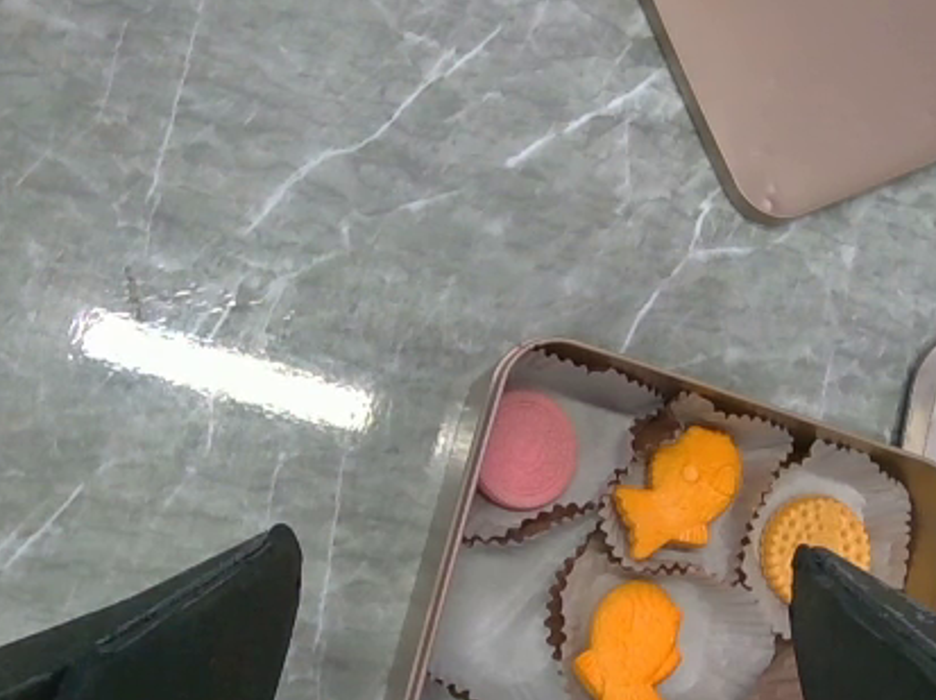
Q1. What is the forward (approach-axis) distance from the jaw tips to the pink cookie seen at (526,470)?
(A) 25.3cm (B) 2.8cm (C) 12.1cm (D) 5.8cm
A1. C

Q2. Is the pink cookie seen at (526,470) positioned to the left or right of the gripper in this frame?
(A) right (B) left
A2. B

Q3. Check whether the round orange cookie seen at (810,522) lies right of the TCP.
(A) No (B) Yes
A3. B

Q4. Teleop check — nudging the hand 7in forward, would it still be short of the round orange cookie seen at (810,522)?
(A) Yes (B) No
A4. B

